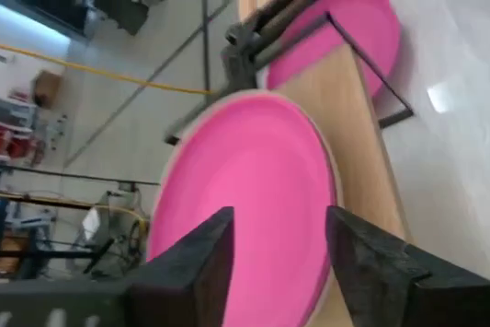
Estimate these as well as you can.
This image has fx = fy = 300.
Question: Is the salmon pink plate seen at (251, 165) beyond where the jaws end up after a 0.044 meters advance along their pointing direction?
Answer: Yes.

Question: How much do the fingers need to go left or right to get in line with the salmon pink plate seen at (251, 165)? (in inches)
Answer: 0.6 inches to the left or so.

